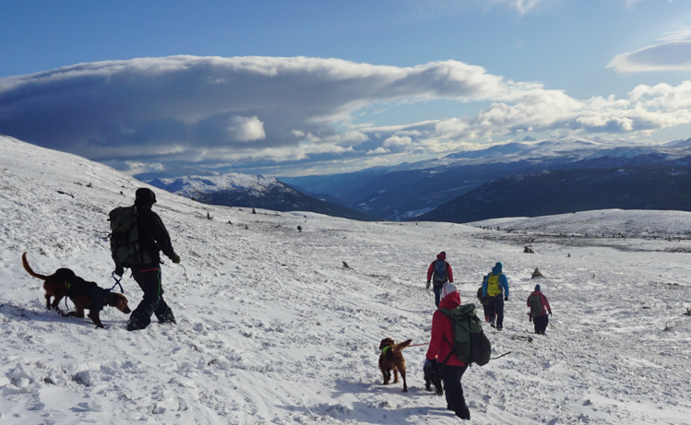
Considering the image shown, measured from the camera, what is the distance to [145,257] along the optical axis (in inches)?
334

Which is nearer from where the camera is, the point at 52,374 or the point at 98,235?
the point at 52,374

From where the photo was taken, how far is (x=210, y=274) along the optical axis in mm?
14831

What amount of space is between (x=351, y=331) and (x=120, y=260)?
18.7ft

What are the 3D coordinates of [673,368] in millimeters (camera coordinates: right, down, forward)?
(9128, 4346, 11790)

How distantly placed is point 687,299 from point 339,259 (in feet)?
61.1

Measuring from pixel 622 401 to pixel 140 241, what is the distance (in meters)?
9.93

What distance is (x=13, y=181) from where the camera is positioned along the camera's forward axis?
20411mm

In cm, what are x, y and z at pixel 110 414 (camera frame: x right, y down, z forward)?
(-265, 230, 556)

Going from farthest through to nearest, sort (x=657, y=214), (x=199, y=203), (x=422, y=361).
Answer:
(x=657, y=214) → (x=199, y=203) → (x=422, y=361)

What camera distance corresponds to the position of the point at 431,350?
7.32m

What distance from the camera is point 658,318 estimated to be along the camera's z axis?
58.6 ft

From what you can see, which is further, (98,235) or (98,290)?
(98,235)

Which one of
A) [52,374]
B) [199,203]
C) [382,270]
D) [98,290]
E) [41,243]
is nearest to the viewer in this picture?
[52,374]

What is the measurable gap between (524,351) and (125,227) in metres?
9.87

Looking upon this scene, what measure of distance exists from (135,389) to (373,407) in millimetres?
3431

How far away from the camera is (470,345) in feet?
22.4

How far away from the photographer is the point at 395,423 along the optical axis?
270 inches

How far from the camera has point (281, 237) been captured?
3681cm

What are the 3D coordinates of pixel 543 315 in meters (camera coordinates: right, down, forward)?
(6.63, 3.43, 14.45)

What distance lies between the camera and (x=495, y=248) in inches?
1541

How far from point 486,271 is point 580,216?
2290 inches
